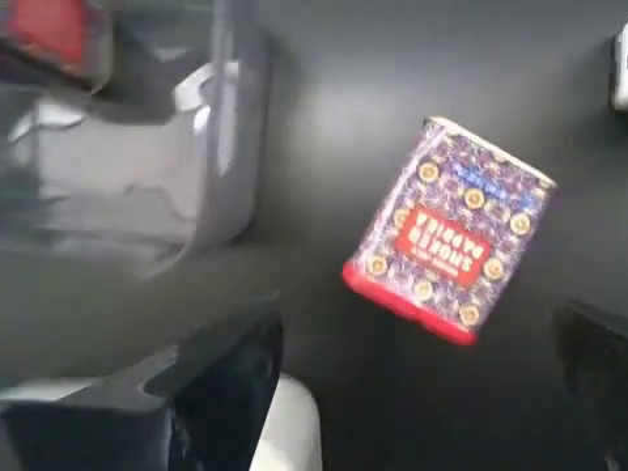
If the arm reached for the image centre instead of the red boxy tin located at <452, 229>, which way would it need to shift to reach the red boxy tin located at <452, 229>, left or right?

right

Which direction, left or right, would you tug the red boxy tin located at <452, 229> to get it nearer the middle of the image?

left

